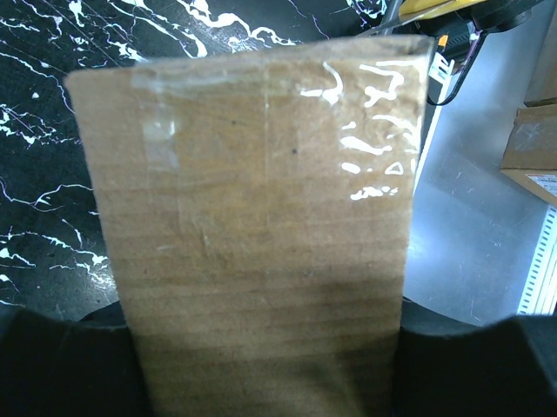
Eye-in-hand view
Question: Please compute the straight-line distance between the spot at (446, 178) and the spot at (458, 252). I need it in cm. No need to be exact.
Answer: Close to 12 cm.

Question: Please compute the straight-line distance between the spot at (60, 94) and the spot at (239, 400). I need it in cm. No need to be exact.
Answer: Close to 31 cm.

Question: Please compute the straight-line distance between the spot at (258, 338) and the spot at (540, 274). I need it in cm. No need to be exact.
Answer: Close to 76 cm.

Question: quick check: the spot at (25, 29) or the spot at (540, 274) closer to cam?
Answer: The spot at (25, 29), I think.

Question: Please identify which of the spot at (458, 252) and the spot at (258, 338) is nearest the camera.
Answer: It looks like the spot at (258, 338) is nearer.

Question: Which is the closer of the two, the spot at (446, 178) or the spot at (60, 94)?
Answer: The spot at (60, 94) is the nearer one.

